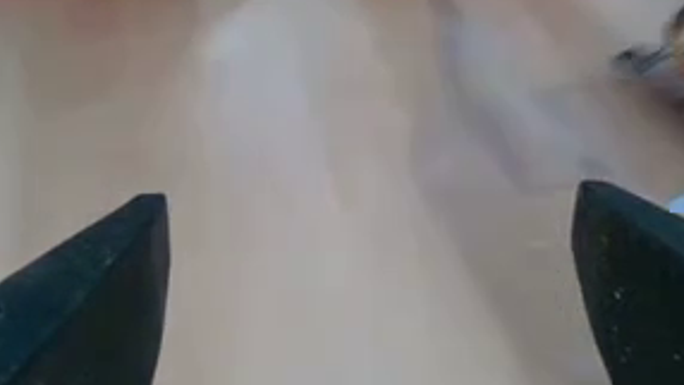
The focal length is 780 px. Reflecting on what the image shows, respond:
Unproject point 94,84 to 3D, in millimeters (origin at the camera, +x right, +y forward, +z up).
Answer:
(-126, 384, 55)

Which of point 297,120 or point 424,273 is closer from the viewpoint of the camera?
point 424,273

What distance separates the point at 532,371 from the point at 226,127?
6.79 inches

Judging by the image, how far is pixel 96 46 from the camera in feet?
1.321

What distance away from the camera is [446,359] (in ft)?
0.992

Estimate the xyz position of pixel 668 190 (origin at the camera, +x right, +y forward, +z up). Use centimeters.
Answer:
(14.7, 36.5, 0.2)

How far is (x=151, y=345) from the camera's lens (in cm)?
9.8

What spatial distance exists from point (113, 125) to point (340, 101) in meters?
0.112

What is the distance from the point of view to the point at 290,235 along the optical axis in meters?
0.334

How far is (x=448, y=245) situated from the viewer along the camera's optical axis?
33.6cm

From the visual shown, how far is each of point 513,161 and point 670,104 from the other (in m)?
0.098

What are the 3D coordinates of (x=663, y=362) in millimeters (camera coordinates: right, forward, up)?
(35, 89, -18)

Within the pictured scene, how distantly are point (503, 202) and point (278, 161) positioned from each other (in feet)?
0.336

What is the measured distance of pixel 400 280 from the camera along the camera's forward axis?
32.3 centimetres

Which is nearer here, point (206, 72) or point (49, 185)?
point (49, 185)

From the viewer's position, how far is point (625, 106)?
400 mm

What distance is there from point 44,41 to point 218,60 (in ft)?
0.314

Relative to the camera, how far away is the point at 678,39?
383mm

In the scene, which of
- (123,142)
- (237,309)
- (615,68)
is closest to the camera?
(237,309)

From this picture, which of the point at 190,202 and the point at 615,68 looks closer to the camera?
the point at 190,202

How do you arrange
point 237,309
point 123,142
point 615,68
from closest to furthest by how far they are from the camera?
point 237,309, point 123,142, point 615,68

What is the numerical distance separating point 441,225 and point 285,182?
7.1 centimetres

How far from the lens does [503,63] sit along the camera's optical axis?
1.365 ft
